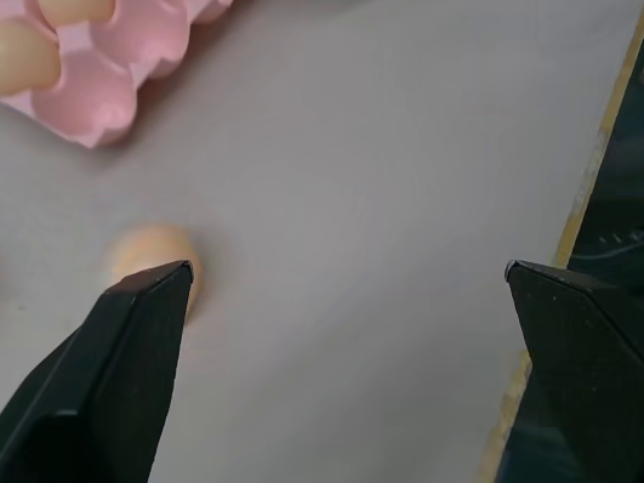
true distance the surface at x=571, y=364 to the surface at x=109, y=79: 9 inches.
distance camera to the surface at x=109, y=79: 9 inches.
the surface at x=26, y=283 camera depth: 8 inches.
